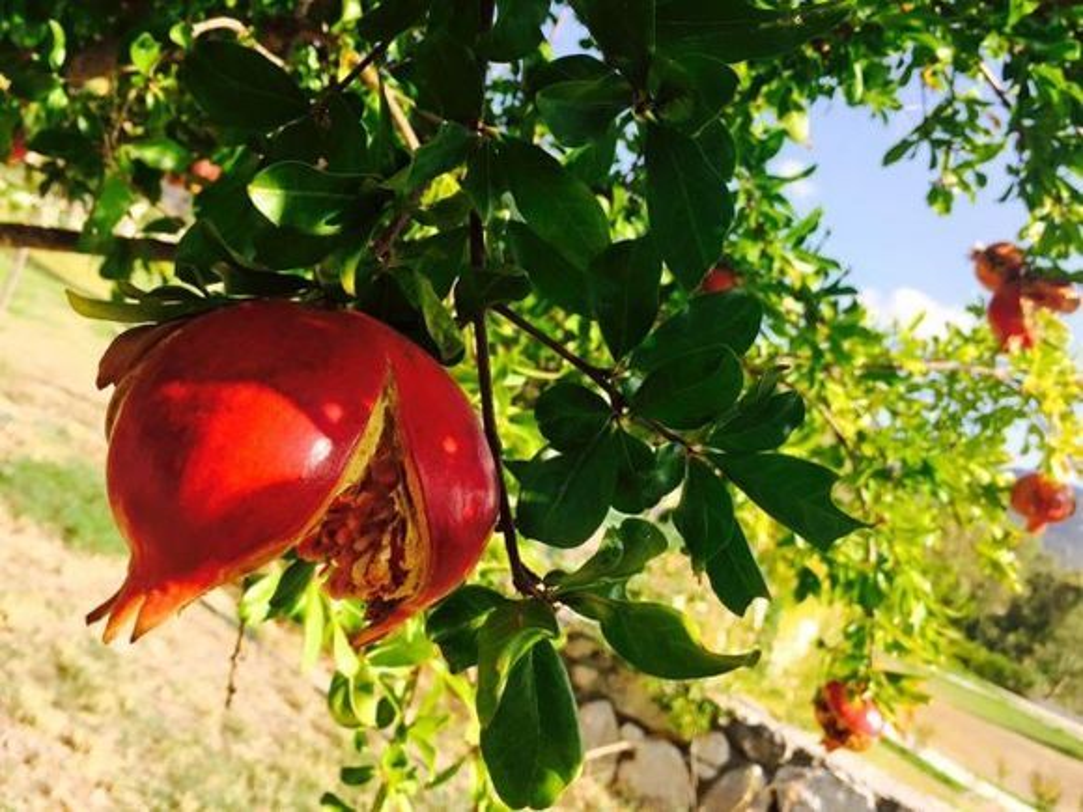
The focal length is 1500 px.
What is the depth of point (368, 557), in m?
0.368
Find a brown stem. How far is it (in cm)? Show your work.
Pixel: (493, 432)
Edge pixels: (471, 215), (523, 592)
Size in the image = sqrt((523 - 471)**2 + (592 - 215)**2) = 381 px
Actual size ~ 9.0 cm
Depth = focal length * actual size / size in the image = 1500 * 9.0 / 381 = 35.4 cm
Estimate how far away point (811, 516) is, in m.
0.391
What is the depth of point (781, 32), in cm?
33.1
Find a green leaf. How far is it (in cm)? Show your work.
Pixel: (656, 639)
Edge pixels: (568, 600), (755, 663)
Size in the image = sqrt((755 - 568)**2 + (663 - 600)**2) = 197 px
Actual size ~ 4.5 cm
Depth = focal length * actual size / size in the image = 1500 * 4.5 / 197 = 34.3 cm
